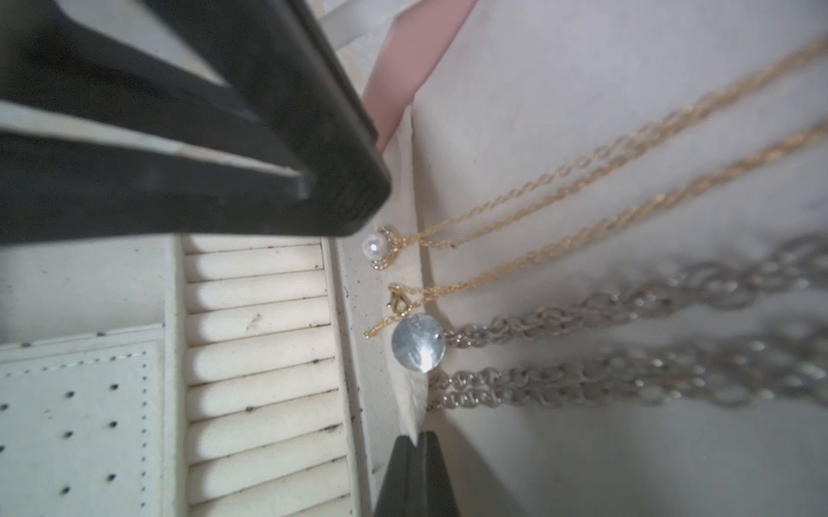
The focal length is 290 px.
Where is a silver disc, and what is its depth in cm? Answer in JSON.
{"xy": [417, 341], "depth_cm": 9.8}
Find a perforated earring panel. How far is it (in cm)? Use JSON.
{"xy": [76, 425], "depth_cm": 15.5}
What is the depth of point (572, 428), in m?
0.072
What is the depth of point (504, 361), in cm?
8.9
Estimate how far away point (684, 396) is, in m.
0.055
